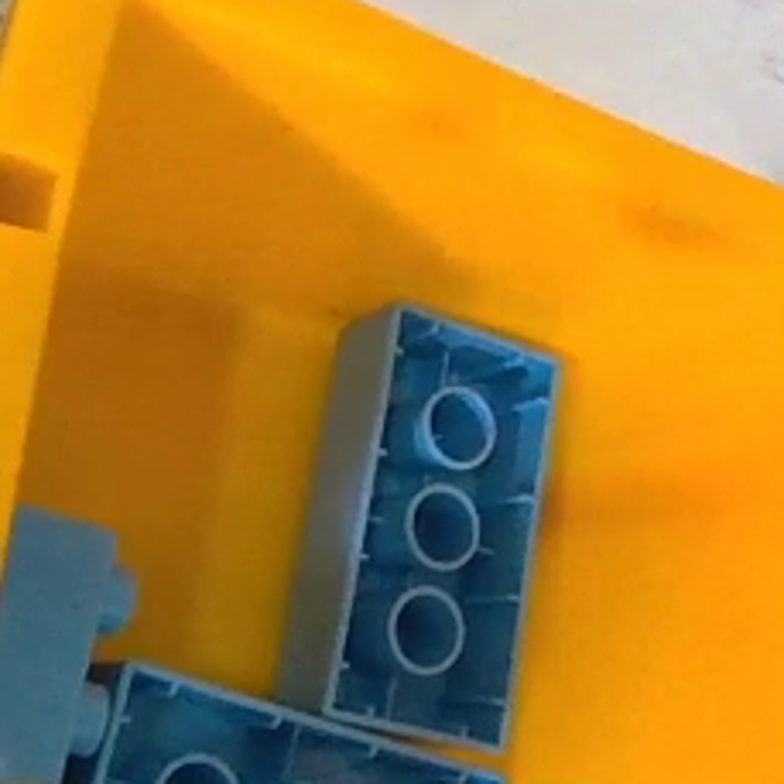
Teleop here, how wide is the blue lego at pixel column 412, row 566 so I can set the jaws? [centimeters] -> around 3.5 cm
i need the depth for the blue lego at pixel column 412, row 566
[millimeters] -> around 202 mm
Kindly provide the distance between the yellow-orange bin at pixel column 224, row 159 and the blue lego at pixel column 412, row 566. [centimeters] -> around 7.1 cm
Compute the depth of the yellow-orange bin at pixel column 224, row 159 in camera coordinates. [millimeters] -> around 165 mm
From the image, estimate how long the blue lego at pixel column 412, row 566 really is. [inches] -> around 2.5 in
